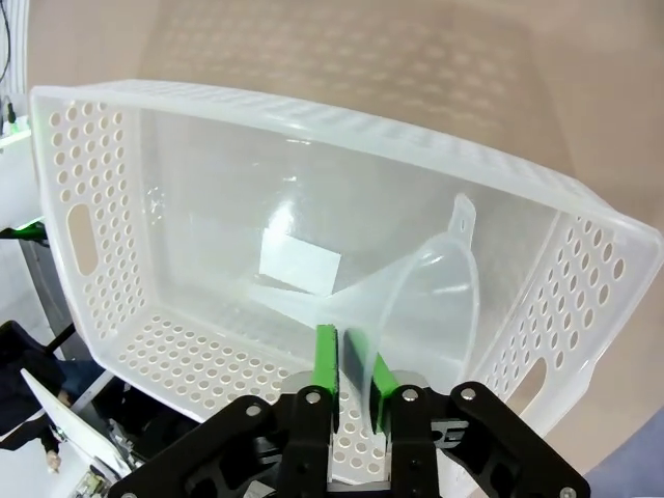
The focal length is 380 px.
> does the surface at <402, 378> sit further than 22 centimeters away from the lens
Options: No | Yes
No
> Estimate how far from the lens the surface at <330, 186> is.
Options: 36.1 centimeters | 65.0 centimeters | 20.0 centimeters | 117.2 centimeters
20.0 centimeters
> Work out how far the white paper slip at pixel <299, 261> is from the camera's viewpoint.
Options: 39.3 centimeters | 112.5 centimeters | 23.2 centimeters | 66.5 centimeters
23.2 centimeters
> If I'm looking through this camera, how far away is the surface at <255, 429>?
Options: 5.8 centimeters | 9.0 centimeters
9.0 centimeters
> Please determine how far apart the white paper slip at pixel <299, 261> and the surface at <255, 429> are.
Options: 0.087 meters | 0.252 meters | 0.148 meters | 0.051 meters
0.148 meters
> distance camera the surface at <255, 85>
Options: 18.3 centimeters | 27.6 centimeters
18.3 centimeters
